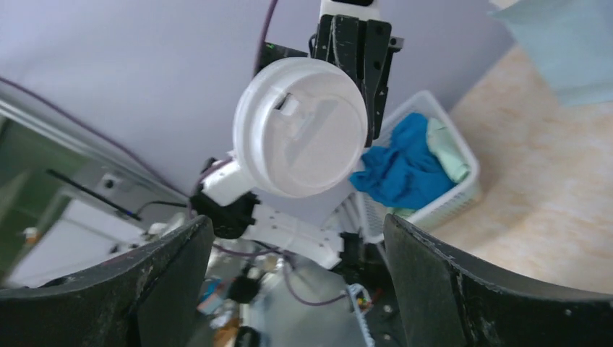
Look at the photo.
What's the along-axis gap between the gripper tips and the lid?
1) 2.4 in
2) 1.3 in
=> 1
